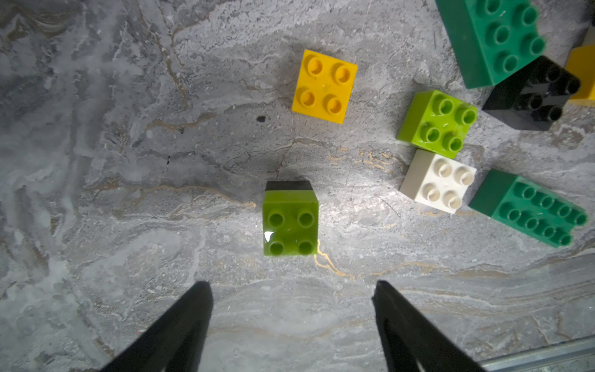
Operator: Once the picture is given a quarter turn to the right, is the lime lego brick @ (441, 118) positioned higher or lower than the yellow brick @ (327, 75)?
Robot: lower
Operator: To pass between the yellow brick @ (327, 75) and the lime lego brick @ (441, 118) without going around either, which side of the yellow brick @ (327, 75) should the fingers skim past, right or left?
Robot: right
